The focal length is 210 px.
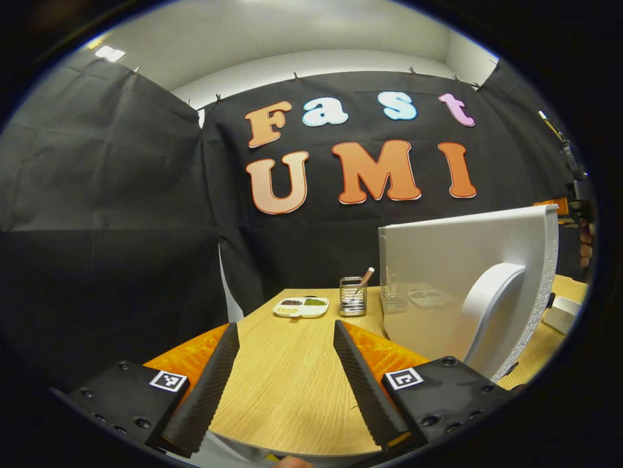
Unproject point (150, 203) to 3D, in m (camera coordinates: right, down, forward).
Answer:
(-0.597, -0.134, 0.599)

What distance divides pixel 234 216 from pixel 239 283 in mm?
407

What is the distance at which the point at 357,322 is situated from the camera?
48.2 centimetres

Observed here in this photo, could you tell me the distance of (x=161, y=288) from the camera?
1.946 feet

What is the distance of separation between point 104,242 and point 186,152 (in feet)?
2.275

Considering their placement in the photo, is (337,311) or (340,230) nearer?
(337,311)

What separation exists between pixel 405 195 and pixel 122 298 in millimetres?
1150

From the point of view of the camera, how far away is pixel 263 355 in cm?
32.5

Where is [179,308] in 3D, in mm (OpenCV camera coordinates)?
(-522, 346, 664)

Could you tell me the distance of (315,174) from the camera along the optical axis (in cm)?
89.9

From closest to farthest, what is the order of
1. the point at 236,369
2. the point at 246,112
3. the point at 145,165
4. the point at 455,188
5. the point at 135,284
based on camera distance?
the point at 236,369
the point at 135,284
the point at 145,165
the point at 455,188
the point at 246,112

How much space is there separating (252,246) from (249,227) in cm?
11.2

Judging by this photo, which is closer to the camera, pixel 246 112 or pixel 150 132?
pixel 150 132

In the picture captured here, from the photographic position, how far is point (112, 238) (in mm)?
420

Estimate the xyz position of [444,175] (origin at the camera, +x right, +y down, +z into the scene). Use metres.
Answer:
(0.611, -0.292, 0.768)

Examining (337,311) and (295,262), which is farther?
(295,262)

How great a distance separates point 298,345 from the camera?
0.371 m

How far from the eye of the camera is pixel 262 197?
954 millimetres

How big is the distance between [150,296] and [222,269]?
470 mm

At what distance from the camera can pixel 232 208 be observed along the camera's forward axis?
39.88 inches

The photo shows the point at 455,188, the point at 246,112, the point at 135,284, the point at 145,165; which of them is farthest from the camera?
the point at 246,112

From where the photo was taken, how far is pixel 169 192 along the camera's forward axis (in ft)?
2.310

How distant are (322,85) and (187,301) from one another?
4.736ft
